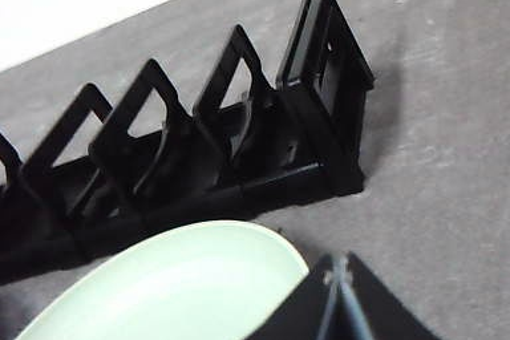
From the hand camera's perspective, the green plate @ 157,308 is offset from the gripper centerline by 12 cm down.
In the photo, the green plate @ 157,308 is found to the left of the gripper.
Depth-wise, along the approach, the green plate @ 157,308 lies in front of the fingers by 16 cm.
